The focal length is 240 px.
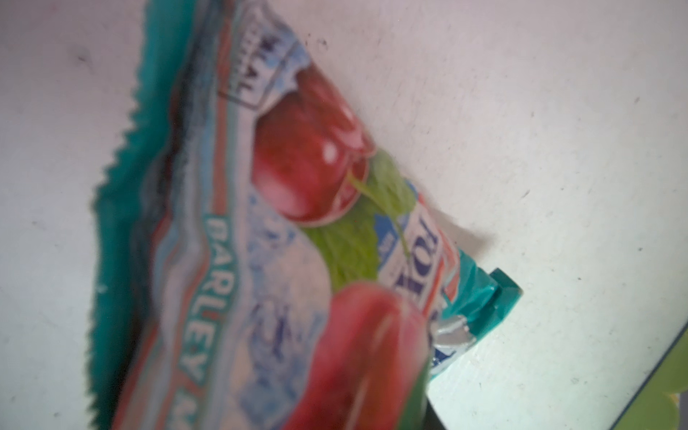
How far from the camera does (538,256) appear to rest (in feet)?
0.38

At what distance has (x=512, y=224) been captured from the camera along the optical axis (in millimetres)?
108

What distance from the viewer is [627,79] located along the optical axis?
0.314 ft

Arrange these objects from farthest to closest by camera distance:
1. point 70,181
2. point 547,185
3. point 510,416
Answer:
1. point 510,416
2. point 547,185
3. point 70,181

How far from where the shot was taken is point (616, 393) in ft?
0.51

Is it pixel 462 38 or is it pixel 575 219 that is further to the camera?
pixel 575 219

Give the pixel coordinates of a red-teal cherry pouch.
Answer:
(297,223)

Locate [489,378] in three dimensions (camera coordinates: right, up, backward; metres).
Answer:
(0.082, -0.086, -0.137)

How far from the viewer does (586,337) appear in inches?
5.41

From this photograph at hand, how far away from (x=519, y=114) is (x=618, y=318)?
0.13m

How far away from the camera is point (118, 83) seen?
3.00 inches

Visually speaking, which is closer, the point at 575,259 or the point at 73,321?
the point at 73,321

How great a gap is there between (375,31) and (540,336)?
0.533 ft

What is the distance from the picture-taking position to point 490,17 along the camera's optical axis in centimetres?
8.3

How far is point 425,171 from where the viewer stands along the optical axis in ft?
0.32

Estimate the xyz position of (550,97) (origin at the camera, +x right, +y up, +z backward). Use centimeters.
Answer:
(8.1, 4.3, -9.4)

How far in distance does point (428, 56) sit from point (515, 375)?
6.44 inches

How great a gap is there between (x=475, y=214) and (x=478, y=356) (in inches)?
3.07
